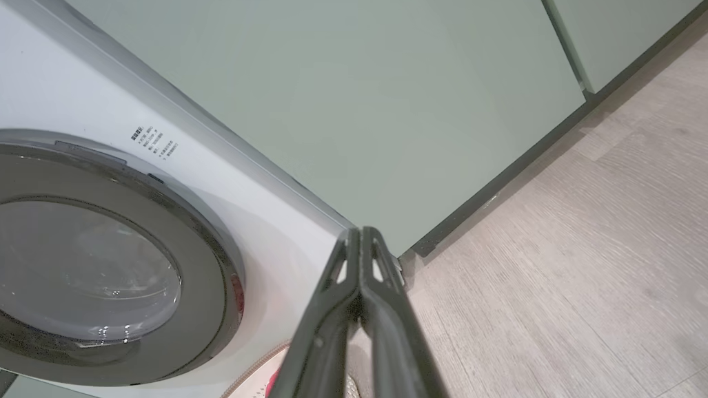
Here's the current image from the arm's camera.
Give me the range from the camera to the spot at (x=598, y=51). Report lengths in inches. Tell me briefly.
Depth: 20.5 in.
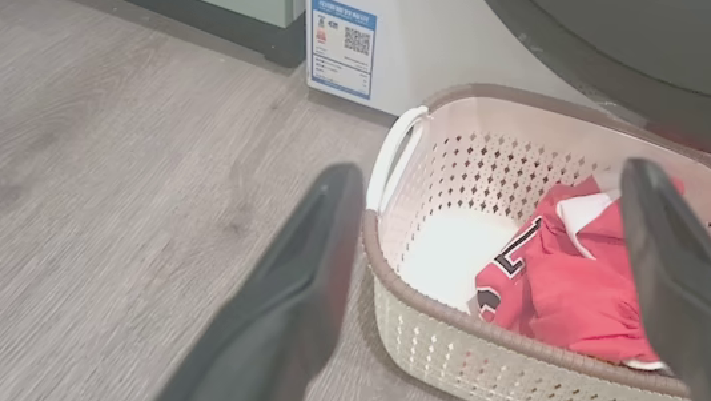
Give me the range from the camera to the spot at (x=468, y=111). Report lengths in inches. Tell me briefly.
Depth: 22.9 in.
